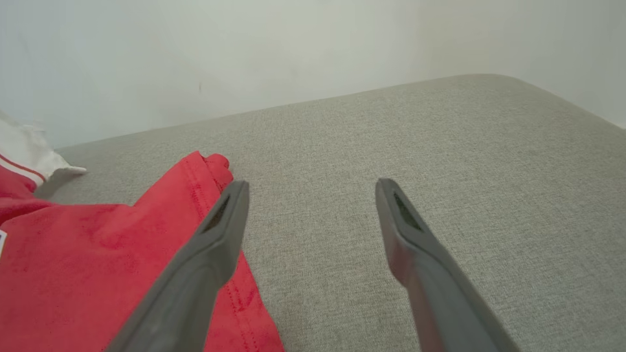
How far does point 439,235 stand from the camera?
0.672 feet

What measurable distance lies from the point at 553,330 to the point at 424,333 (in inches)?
5.19

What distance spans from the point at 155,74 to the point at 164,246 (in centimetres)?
48.1

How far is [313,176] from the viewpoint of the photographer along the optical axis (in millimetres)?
275

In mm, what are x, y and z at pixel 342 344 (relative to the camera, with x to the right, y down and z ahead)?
(16, 88, 162)

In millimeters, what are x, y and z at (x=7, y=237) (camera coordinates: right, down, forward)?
(-200, 40, 204)

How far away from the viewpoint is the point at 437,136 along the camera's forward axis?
304 mm

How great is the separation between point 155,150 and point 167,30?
0.297 meters

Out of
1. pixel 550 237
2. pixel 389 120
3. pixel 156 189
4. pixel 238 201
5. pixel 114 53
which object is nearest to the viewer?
pixel 238 201

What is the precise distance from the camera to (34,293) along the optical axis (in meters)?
0.182

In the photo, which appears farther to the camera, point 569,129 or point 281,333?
point 569,129

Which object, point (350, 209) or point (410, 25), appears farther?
point (410, 25)

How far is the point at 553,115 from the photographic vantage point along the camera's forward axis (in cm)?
32.1

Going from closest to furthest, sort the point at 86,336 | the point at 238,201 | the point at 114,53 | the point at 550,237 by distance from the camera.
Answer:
1. the point at 238,201
2. the point at 86,336
3. the point at 550,237
4. the point at 114,53

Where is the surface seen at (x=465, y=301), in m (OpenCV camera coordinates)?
(0.033, 0.027, 0.065)

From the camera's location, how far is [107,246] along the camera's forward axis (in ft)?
0.699

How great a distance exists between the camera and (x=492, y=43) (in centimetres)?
59.4

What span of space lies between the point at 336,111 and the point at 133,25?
0.410m

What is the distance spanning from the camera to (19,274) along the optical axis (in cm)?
18.8

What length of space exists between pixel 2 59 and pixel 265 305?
0.698 m

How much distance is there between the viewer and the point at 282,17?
55.4cm

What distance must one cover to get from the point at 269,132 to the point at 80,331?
0.823ft
